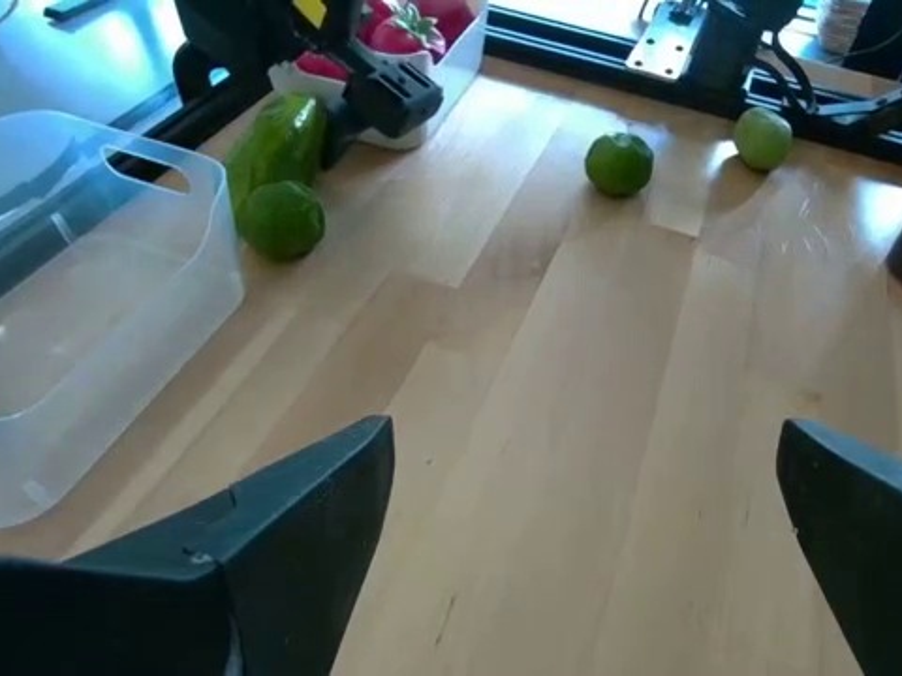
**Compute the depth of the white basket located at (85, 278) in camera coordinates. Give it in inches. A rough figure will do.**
Close to 15 in.

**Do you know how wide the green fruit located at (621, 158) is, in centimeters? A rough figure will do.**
roughly 5 cm

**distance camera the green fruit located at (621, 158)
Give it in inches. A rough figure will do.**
Estimated at 18 in.

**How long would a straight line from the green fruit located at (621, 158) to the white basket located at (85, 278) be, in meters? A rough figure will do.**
~0.37 m

